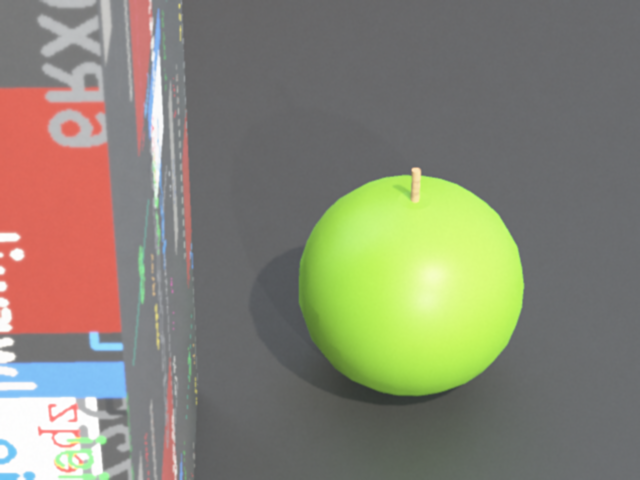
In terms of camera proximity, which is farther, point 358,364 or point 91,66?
point 358,364

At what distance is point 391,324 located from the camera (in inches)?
18.64

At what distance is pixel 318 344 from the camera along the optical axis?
1.630 ft

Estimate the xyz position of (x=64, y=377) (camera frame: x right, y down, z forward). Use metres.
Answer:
(-0.038, 0.020, 0.253)

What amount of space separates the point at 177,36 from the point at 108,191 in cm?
18.4

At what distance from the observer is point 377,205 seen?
1.594ft

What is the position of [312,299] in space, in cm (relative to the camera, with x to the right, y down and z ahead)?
(-0.2, 1.7, 48.9)

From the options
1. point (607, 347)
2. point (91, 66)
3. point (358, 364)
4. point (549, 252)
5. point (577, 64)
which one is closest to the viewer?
point (91, 66)

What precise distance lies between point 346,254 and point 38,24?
26.6 centimetres

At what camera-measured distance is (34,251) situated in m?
0.240

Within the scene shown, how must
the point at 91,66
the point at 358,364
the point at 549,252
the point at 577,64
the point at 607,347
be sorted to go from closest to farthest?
the point at 91,66 < the point at 358,364 < the point at 607,347 < the point at 549,252 < the point at 577,64

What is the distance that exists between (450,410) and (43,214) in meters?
0.284

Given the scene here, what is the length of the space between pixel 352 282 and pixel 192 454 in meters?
0.065

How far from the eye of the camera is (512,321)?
492 millimetres

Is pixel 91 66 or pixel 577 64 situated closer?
pixel 91 66

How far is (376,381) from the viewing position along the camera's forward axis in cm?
48.9

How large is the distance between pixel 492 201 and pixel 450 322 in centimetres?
12.7

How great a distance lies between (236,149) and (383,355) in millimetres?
161

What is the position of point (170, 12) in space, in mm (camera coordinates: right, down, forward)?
(-34, -51, 384)

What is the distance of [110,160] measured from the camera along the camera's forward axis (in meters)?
0.234

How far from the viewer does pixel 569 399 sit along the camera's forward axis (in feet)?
1.671

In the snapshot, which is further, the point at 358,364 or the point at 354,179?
the point at 354,179

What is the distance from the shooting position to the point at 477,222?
1.591 feet
